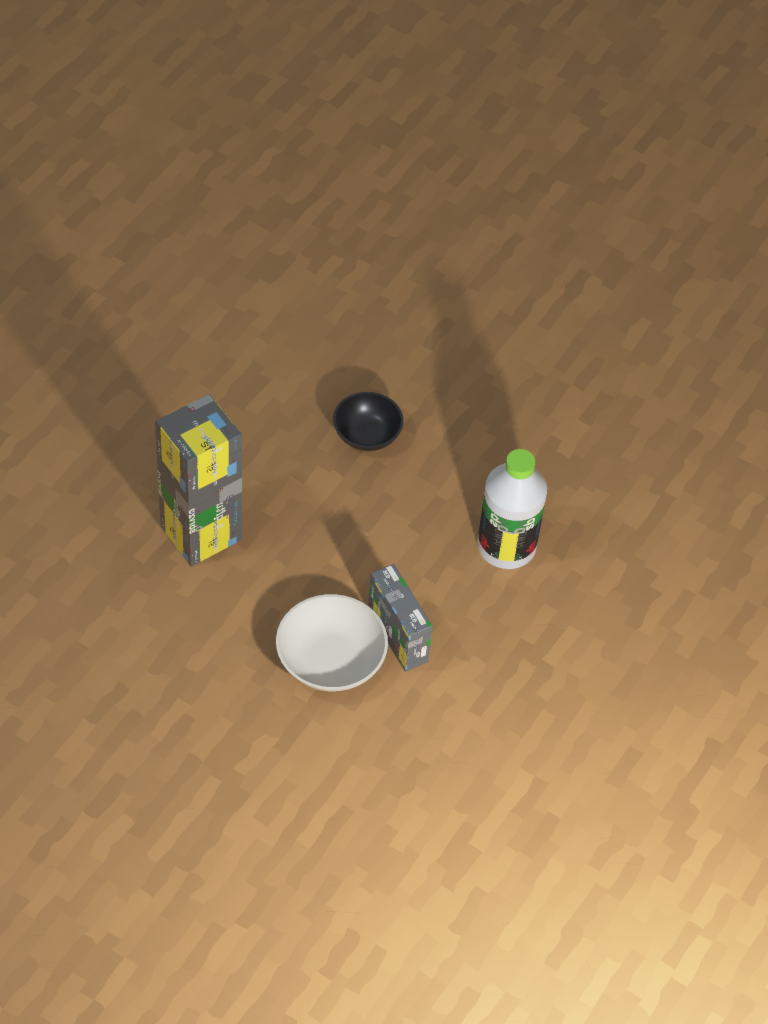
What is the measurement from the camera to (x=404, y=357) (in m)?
2.65

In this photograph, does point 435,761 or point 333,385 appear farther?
point 333,385

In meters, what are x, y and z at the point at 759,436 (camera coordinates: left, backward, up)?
(-0.431, -2.614, 0.087)

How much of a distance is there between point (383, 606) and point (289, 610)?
4.48 inches

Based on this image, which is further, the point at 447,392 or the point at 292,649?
the point at 447,392

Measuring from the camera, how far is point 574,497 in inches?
100.46

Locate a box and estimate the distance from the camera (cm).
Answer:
(199, 479), 235.3 cm

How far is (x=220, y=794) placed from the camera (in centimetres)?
231.6

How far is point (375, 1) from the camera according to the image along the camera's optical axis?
3.00 metres

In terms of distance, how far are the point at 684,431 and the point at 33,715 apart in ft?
2.66

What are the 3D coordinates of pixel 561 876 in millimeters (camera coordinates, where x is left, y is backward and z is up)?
(-178, -2283, -365)

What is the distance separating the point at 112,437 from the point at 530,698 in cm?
56.4

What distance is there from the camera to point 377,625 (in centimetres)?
241.1

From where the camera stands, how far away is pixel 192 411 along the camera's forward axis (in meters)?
2.35

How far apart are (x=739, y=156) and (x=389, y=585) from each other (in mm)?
839

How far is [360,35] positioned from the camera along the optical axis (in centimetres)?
295.8

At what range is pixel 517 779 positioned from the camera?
234.3 centimetres
